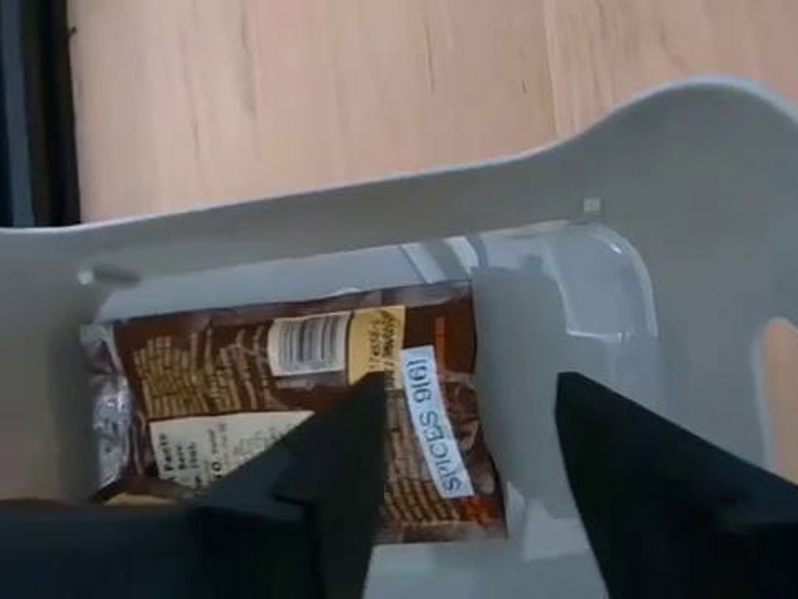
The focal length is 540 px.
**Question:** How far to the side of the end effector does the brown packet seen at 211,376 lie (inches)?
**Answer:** Something like 2.9 in to the left.

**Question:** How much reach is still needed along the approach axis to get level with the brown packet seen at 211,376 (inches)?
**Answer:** That'd be 1.7 in.

